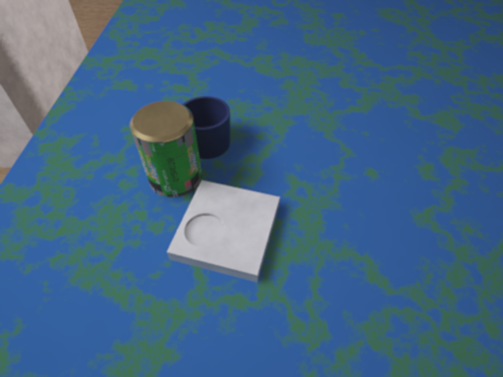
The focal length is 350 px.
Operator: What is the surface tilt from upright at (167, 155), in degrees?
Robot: Roughly 0 deg
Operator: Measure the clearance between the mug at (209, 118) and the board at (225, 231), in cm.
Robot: Roughly 5.6 centimeters
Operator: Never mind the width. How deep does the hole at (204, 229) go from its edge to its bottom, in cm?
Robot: Roughly 0.6 centimeters
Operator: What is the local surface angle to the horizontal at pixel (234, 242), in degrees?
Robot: Roughly 0 deg
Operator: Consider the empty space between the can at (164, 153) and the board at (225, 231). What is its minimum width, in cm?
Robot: Roughly 0.6 centimeters
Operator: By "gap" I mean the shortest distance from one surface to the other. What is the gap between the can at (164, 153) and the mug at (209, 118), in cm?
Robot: Roughly 0.9 centimeters
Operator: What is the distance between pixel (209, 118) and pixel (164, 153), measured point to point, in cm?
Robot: Roughly 16.0 centimeters
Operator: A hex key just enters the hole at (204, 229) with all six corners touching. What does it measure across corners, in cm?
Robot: Roughly 4.9 centimeters
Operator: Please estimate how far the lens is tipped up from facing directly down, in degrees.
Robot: Roughly 39 deg
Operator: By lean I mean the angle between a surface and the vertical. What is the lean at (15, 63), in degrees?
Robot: Roughly 0 deg
